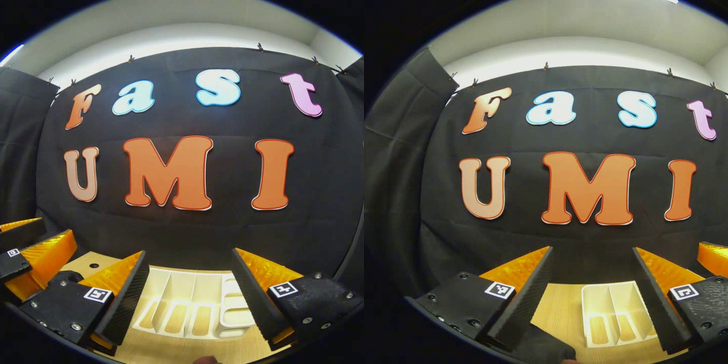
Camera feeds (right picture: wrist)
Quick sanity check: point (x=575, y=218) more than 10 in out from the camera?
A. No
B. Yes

B

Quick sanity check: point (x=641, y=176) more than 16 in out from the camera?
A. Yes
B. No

A

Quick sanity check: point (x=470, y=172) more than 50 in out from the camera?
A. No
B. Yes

A

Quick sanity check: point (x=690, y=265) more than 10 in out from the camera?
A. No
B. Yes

B

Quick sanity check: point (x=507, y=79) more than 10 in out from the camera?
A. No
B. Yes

B

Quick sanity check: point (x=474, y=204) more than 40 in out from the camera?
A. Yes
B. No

B

